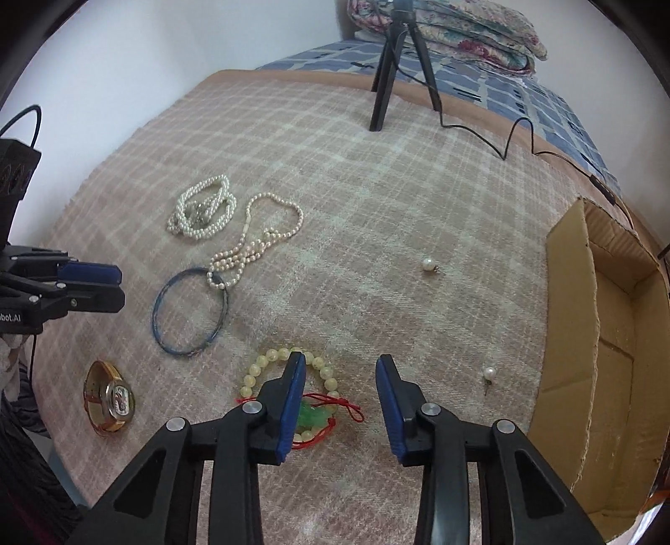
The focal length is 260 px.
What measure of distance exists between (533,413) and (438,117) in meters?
0.370

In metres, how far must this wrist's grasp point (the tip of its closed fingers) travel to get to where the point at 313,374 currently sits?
0.031

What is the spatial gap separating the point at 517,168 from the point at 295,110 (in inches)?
12.24

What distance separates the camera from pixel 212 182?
23.2 centimetres

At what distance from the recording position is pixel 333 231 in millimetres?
196

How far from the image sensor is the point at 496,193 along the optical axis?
0.217 m

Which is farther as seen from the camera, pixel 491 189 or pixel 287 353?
pixel 491 189

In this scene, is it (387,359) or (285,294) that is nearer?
(387,359)

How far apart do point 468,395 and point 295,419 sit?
114 millimetres

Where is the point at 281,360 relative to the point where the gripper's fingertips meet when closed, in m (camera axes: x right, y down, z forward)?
(-0.036, 0.007, 0.026)

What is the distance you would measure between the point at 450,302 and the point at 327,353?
0.090 meters

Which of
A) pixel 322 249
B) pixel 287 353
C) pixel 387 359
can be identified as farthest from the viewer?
pixel 322 249

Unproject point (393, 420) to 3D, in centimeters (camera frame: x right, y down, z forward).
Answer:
(1.9, 4.4, 7.9)

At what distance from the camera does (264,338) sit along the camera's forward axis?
161mm

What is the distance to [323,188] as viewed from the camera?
21.7 cm

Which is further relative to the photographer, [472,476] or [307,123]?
[307,123]

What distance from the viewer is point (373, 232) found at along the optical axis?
0.194 meters

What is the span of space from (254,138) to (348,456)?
333mm

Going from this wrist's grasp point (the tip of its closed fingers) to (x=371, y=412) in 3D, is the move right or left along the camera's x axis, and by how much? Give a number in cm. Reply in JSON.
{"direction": "right", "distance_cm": 1.9}

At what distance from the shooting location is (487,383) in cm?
14.1

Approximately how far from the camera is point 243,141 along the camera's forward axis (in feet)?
0.873

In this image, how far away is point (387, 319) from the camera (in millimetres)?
163

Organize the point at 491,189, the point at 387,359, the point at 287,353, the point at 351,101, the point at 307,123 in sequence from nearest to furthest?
the point at 387,359
the point at 287,353
the point at 491,189
the point at 307,123
the point at 351,101

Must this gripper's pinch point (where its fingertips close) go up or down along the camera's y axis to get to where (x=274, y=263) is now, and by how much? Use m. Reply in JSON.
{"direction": "up", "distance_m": 0.057}

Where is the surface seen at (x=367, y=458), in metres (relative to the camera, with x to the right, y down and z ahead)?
(0.018, 0.097, 0.127)

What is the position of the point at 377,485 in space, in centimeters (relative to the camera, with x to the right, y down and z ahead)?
(2.3, 11.4, 11.9)

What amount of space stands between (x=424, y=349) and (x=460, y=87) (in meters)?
0.619
